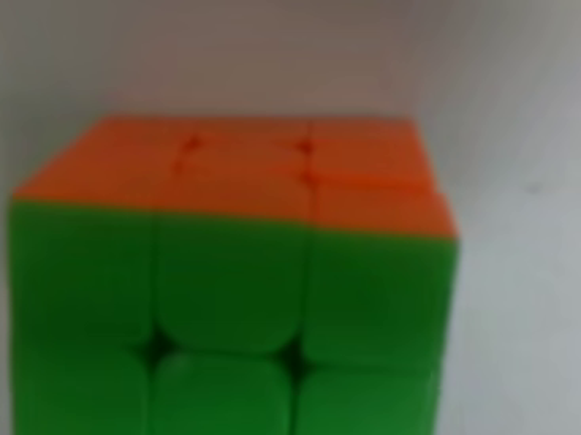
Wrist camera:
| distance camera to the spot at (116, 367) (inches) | 5.0 |
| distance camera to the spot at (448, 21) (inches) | 6.6 |
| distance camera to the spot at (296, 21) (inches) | 6.7 |
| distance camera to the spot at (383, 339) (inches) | 4.8 |
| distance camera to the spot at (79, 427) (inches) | 5.1 |
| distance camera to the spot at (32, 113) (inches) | 6.9 |
